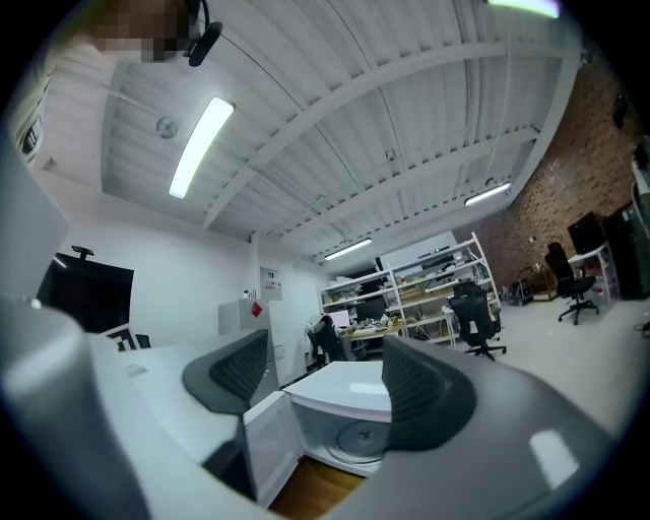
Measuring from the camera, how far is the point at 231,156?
166.7cm

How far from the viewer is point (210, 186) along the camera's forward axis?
193.8cm

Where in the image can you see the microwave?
[345, 392]

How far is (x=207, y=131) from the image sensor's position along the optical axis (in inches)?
39.23

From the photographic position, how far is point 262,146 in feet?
5.452

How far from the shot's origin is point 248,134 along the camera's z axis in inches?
58.57

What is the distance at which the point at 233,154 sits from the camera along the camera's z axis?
1652 millimetres

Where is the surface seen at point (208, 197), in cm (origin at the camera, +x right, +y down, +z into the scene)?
(-192.3, -92.1, 208.8)

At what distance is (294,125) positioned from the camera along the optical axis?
4.831 ft

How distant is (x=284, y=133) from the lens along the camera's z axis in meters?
1.539
